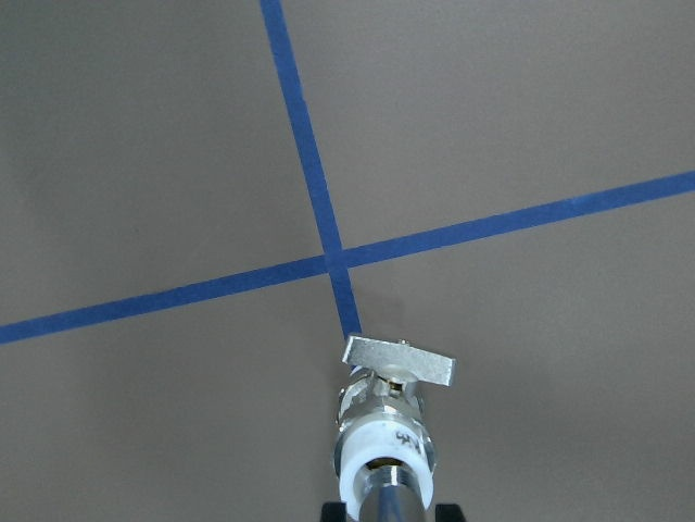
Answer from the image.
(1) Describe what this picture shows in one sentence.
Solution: A silvery metal valve-like fitting with a white ring and a flat handle is seen at the bottom, above a plain grey surface marked with a cross of blue tape.
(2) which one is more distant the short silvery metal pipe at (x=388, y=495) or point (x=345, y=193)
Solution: point (x=345, y=193)
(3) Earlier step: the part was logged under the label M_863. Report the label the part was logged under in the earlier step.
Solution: The part was logged under the label M_863.
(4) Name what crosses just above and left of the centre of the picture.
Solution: Two strips of blue tape
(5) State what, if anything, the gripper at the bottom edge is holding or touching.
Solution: It seems to be holding a silvery metal fitting with a white ring and a flat handle.
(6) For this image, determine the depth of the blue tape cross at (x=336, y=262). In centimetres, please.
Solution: 26.2
